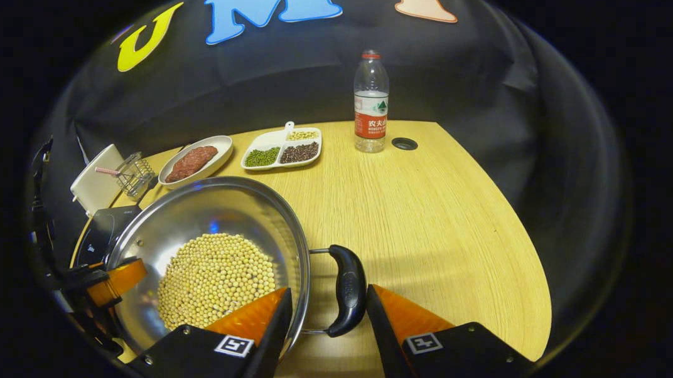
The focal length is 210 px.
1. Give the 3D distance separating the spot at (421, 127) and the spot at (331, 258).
43.8 cm
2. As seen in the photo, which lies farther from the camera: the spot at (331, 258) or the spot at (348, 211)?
the spot at (348, 211)
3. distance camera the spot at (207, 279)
17.6 cm
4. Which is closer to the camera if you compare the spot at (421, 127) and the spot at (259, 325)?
the spot at (259, 325)
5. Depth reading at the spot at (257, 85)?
42.1 cm
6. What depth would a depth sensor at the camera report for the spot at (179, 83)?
36.8 cm
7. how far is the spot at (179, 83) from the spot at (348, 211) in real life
60.9 cm
